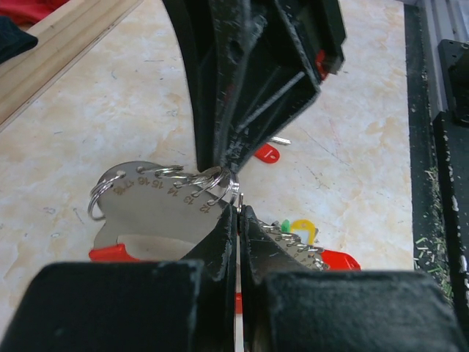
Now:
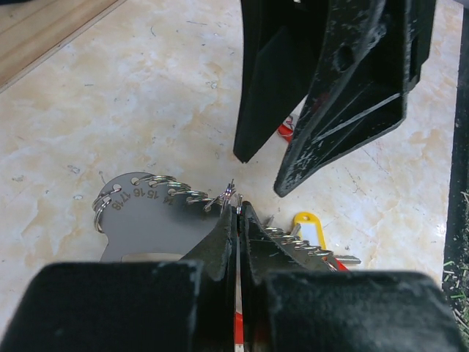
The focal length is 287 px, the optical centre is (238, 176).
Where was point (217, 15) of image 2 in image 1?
[172, 51]
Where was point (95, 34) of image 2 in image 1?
[61, 87]
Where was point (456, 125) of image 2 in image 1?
[413, 110]
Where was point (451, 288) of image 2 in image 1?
[427, 263]
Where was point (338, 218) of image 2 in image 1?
[304, 214]
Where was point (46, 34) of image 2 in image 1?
[14, 94]
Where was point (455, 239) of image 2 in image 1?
[425, 216]
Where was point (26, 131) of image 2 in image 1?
[3, 183]
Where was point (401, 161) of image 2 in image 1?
[361, 152]
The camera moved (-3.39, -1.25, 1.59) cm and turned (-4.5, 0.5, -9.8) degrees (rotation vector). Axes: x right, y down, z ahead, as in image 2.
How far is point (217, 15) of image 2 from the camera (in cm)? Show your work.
Match in image 1: (172, 51)
Lens distortion: small
Corrected for the turn = (172, 51) rotated by (4.5, -0.5, 9.8) degrees = (192, 13)
Disparity in x = 192 - 217 = -25 px
Pixels from centre = 192 - 238 = -46 px
Depth = (focal length * move right - pixels from centre * move ahead) / disparity = (287 * (-3.39) - (-46) * 1.59) / (-25) = (-972.93 - (-73.14)) / (-25) = -899.79 / (-25) = 36.0 cm
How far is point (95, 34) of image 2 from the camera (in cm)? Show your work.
Match in image 1: (61, 87)
Lens distortion: small
Corrected for the turn = (61, 87) rotated by (4.5, -0.5, 9.8) degrees = (72, 31)
Disparity in x = 72 - 95 = -23 px
Pixels from centre = 72 - 238 = -166 px
Depth = (focal length * move right - pixels from centre * move ahead) / disparity = (287 * (-3.39) - (-166) * 1.59) / (-23) = (-972.93 - (-263.94)) / (-23) = -708.99 / (-23) = 30.8 cm
